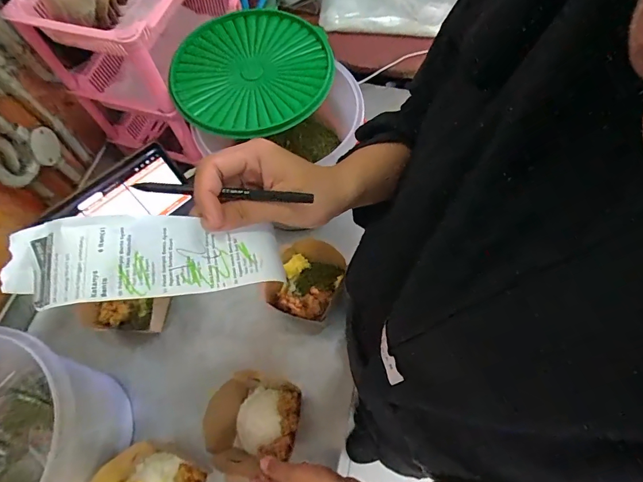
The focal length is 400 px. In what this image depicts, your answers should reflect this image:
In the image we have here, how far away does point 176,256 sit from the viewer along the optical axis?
279 millimetres

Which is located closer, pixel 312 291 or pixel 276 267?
pixel 276 267

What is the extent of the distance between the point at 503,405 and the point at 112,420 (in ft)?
1.814

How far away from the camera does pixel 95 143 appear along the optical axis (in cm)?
81.1

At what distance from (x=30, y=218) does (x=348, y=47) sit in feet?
2.375

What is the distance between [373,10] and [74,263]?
0.905 metres

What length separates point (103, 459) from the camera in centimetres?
55.6

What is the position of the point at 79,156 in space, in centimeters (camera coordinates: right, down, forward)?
(-45.9, -16.2, 76.4)

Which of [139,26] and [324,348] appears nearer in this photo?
[139,26]

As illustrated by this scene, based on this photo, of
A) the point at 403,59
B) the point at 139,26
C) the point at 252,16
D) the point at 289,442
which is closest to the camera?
the point at 139,26

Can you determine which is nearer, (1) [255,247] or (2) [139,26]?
(1) [255,247]

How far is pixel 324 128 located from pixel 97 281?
569mm

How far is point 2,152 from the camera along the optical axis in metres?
0.619

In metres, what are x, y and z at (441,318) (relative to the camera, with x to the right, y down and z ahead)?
(0.113, 0.072, 0.380)

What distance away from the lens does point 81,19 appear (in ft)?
1.836

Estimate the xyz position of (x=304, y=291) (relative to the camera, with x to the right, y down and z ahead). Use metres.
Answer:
(-0.028, 0.082, 0.672)

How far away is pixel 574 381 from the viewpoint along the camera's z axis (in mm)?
309

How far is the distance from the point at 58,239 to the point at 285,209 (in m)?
0.145

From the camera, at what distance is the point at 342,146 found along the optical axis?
1.813 ft

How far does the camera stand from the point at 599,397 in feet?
0.965

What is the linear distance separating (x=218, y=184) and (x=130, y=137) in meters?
0.630

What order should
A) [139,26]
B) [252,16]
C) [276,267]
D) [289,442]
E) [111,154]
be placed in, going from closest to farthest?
[276,267] < [139,26] < [289,442] < [252,16] < [111,154]

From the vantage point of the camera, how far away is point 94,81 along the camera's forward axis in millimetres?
675
